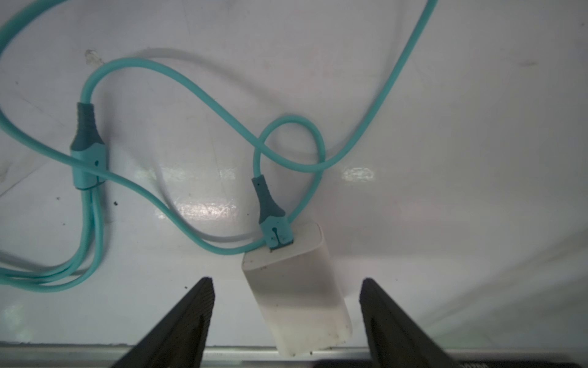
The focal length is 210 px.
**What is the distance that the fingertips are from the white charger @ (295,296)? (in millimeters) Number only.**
13

